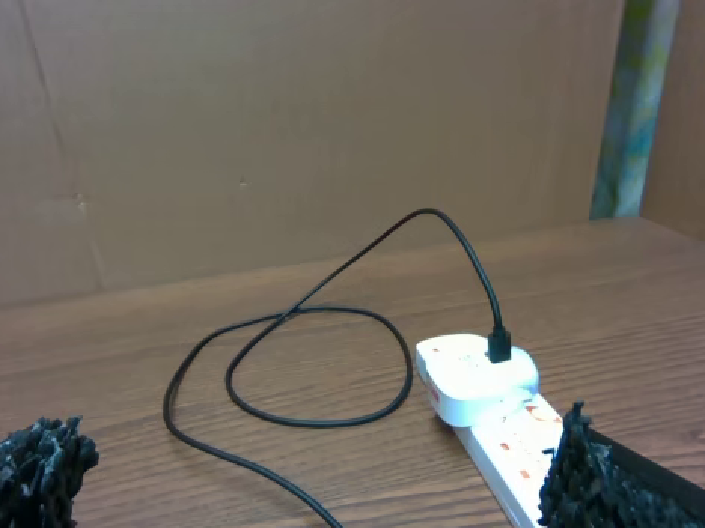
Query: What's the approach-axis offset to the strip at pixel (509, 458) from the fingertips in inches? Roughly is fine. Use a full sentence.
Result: Counting only the direction the gripper points, the strip at pixel (509, 458) is ahead of the jaw tips by 6 inches.
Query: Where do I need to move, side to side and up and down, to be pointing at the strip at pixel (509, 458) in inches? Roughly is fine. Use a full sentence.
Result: The lateral and vertical move bringing the gripper in line with the strip at pixel (509, 458) is 4 inches to the right and 6 inches down.
